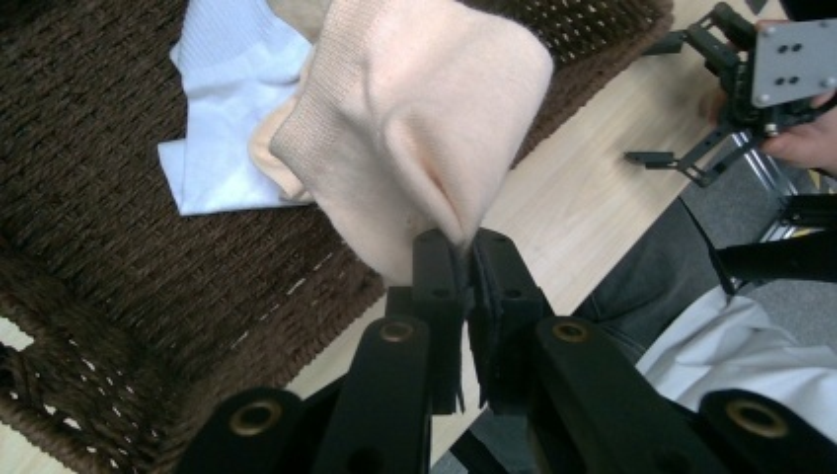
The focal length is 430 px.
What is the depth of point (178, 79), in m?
0.28
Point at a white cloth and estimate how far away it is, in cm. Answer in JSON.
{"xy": [721, 350], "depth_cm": 48.4}
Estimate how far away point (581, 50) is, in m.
0.32
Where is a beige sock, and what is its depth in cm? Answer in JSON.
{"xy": [395, 133], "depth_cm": 10.6}
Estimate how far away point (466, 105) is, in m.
0.11
